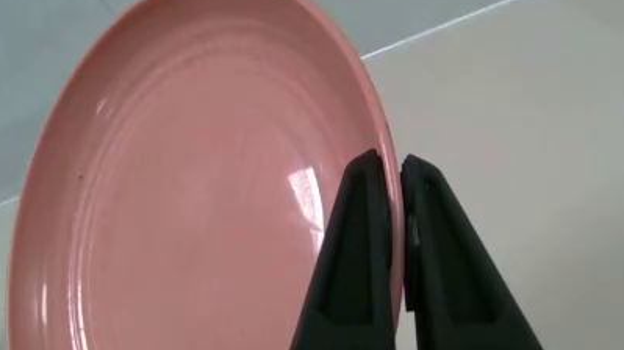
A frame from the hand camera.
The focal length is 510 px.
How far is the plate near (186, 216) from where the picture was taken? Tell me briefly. Approximately 17.5cm.
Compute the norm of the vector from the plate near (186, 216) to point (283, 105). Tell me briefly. Roughly 5.2cm in a straight line.
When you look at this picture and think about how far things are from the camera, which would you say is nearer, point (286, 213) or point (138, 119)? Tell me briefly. Going with point (286, 213).
